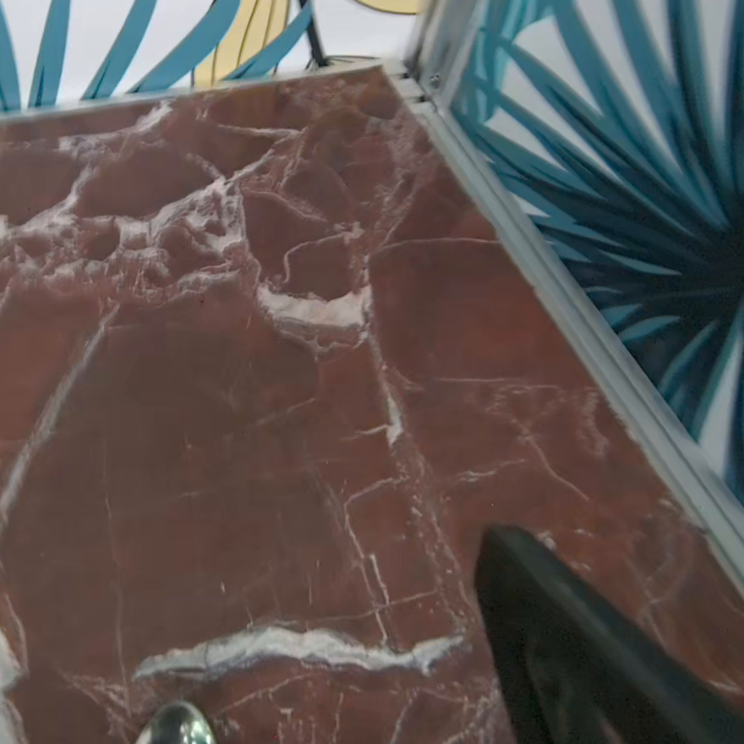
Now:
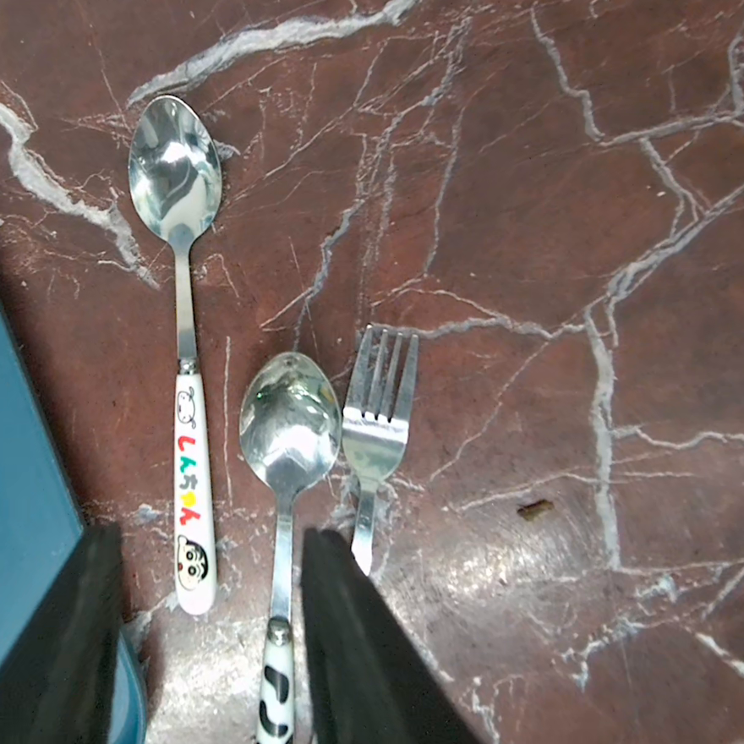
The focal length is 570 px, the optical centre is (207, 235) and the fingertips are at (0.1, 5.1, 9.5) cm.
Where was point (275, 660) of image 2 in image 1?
out of view
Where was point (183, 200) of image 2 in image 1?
out of view
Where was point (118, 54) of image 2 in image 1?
[139, 607]
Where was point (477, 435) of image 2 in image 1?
out of view
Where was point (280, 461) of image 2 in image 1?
out of view
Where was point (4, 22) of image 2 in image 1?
[31, 526]
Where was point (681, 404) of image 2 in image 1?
out of view
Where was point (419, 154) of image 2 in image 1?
out of view
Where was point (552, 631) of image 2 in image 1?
out of view
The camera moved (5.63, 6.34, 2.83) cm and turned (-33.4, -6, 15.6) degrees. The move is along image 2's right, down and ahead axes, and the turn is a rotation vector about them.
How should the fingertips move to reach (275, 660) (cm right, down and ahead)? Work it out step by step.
Same point in image 1: out of view, so can't triangulate
Depth by eye ~ 20.9 cm
Right of the camera ~ 2.5 cm
Down from the camera ~ 14.6 cm
Offset = (right, down, depth) - fingertips = (2.5, 14.6, 20.9) - (0.1, 5.1, 9.5) = (2.4, 9.5, 11.4) cm
Would the fingertips close on that exact spot? no
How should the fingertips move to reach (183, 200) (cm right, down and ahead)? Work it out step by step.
Same point in image 1: out of view, so can't triangulate
Depth by eye ~ 22.0 cm
Right of the camera ~ -0.9 cm
Down from the camera ~ -1.2 cm
Offset = (right, down, depth) - fingertips = (-0.9, -1.2, 22.0) - (0.1, 5.1, 9.5) = (-1.0, -6.3, 12.5) cm
Would the fingertips close on that exact spot? no
